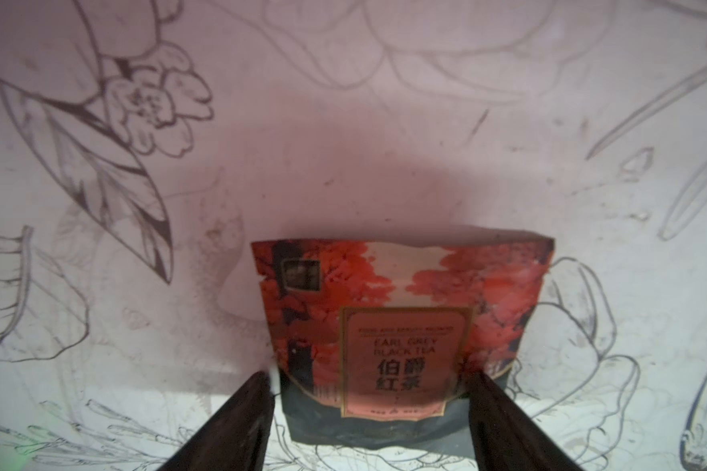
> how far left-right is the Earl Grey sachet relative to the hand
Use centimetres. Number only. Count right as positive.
+0.8
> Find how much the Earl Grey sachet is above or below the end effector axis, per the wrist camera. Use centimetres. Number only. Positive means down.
-2.8
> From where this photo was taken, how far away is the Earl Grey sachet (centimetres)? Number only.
7.9
